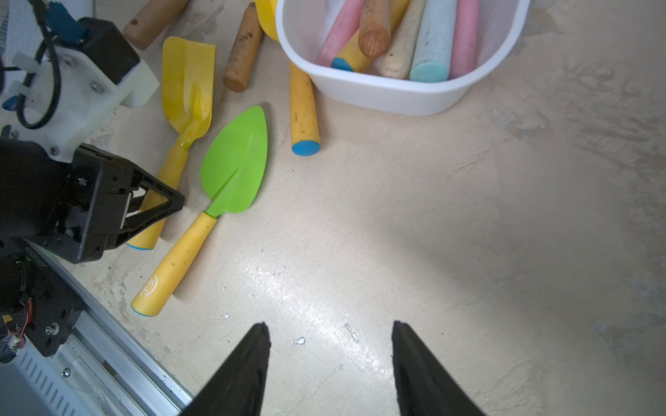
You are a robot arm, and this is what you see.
If the image were mistakenly rotated a full 360 degrees, which side of centre would the yellow shovel at (188, 58) land on, right or left?
Left

To tow the brown wooden handle at (153, 18) toward the nearer side edge of the picture, do you pull it right?
No

